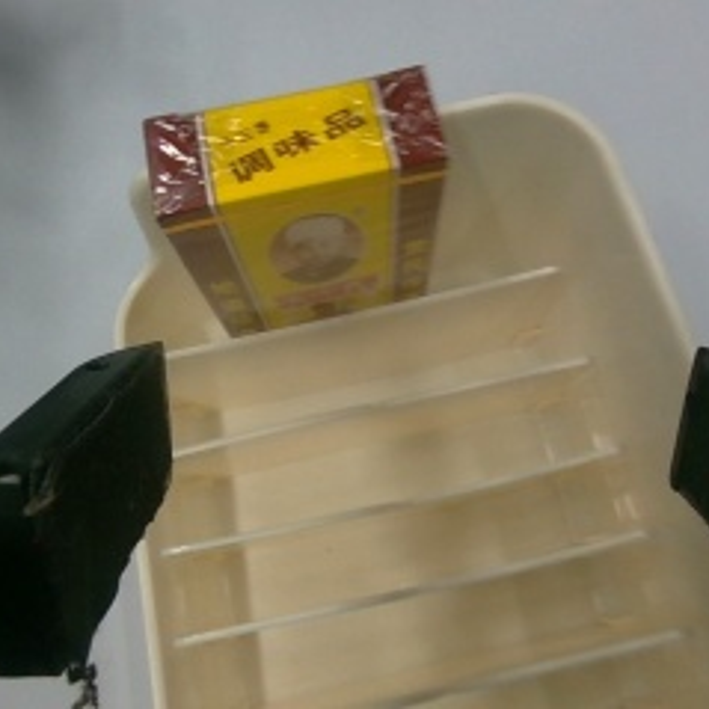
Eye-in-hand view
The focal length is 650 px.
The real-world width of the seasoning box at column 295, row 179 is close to 5.7 centimetres.
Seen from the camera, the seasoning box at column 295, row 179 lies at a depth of 12.4 centimetres.
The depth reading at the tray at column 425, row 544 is 22.4 centimetres.
